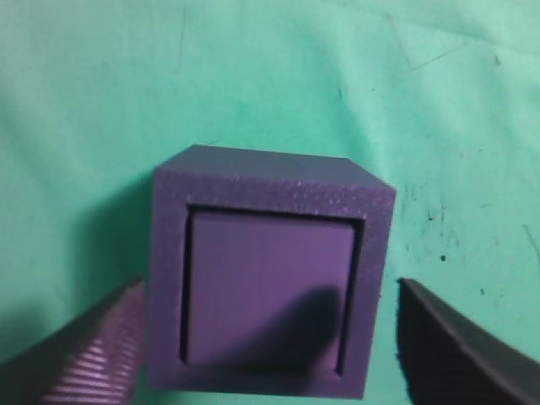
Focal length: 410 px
depth to the box at (x=270, y=287) (inches) = 5.7
lens-to-cube block at (x=261, y=253) distance (inches) = 5.7
depth of pixel (x=49, y=193) (inches) = 8.4
pixel (x=123, y=39) vs pixel (x=66, y=368) nearer camera = pixel (x=66, y=368)
d_depth(pixel (x=413, y=212), pixel (x=293, y=265)) (inches) = 3.0
pixel (x=477, y=35) depth value (inches) = 7.9
distance camera to pixel (x=255, y=80) (inches) = 8.1
